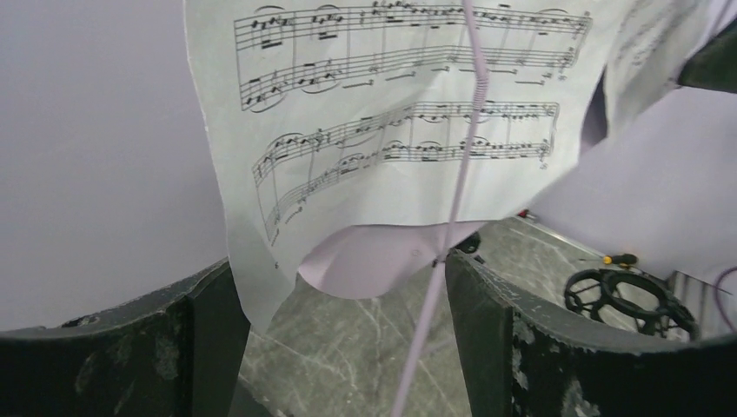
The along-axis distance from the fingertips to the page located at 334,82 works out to 0.03 meters.
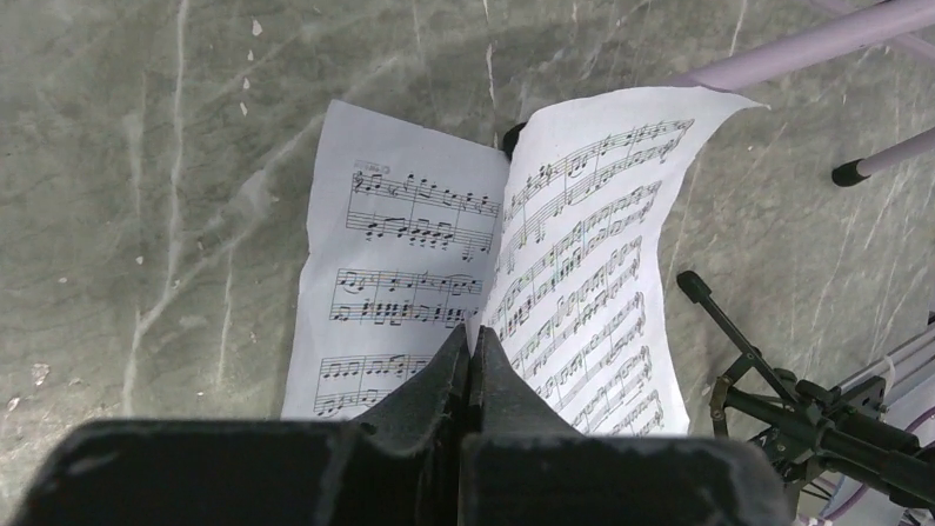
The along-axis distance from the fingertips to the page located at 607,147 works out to 0.10 meters.
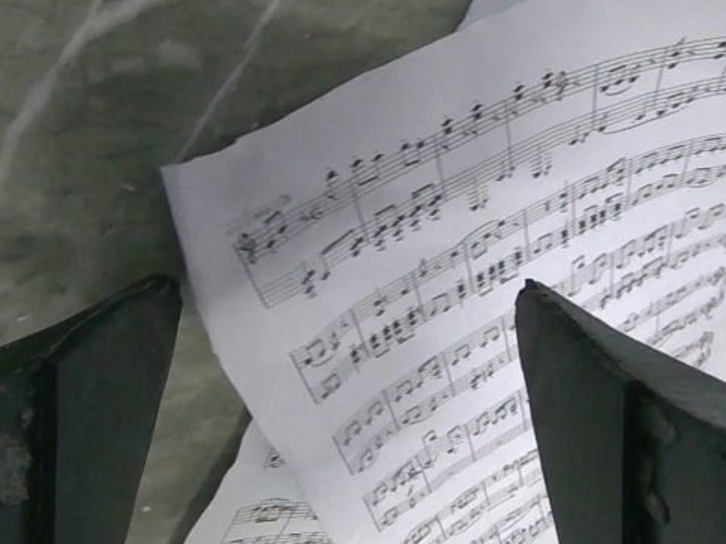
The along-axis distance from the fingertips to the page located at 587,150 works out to 0.06 meters.
